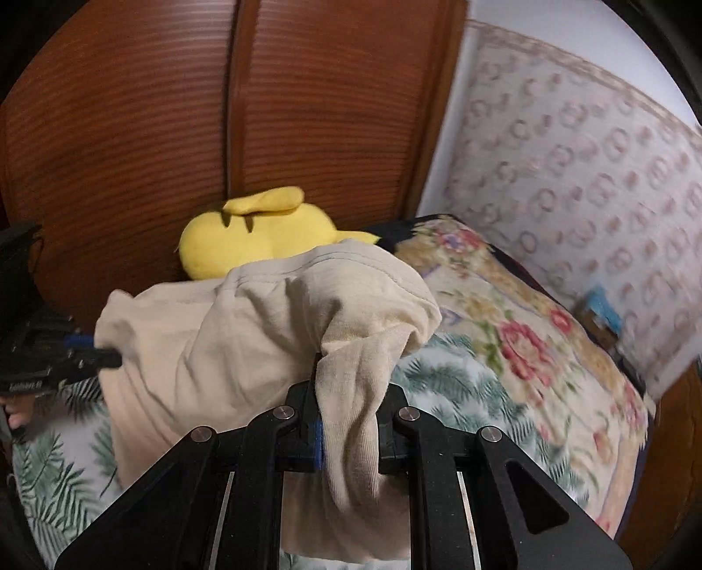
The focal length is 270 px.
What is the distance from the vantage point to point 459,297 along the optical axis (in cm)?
84.9

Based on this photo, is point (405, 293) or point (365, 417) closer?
point (365, 417)

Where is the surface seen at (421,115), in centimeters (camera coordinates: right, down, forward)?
(29.9, -67.5, 84.6)

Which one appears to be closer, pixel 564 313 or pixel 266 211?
pixel 266 211

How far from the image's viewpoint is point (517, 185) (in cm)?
140.3

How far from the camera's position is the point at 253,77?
471 mm

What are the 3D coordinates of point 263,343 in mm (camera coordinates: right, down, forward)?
(-47, 31, 153)

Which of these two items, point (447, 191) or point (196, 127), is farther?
point (447, 191)

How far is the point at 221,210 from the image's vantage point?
0.57 m

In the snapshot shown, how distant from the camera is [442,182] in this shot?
1858mm

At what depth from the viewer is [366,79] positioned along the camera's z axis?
2.094ft

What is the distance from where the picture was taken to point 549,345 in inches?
29.08

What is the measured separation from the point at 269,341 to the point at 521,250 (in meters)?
1.87

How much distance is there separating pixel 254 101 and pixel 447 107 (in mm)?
1580

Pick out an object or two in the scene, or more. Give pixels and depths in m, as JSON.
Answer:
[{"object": "floral blanket", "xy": [518, 333], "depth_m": 0.761}, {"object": "wooden wardrobe", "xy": [220, 110], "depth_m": 0.506}]

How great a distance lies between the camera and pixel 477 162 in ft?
5.15

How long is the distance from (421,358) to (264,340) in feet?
1.45

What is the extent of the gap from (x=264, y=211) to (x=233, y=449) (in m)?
0.62
